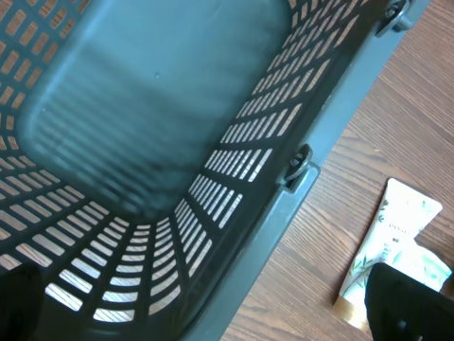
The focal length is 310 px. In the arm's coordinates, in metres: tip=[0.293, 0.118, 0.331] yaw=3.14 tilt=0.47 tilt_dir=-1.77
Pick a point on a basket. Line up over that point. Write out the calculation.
Basket: at (274, 190)
Spot straight below the gripper: (176, 196)
Offset right in the image ≈ 0.037 m
Offset up in the image ≈ 0.025 m
Image right, in the arm's axes = (cos(yaw), sin(yaw)) = (cos(3.14), sin(3.14)) = (-1.000, 0.002)
Image up, in the arm's axes = (-sin(yaw), cos(yaw)) = (-0.002, -1.000)
Move = offset right × image right + offset up × image up = 0.037 × (-1.000, 0.002) + 0.025 × (-0.002, -1.000) = (-0.037, -0.025) m
Goal = tip + move = (0.293, 0.118) + (-0.037, -0.025) = (0.256, 0.093) m
Length of the move = √((-0.037)² + (-0.025)²) = 0.045 m
Already lined up (within 0.02 m)? 0.045 ≥ 0.02, so no
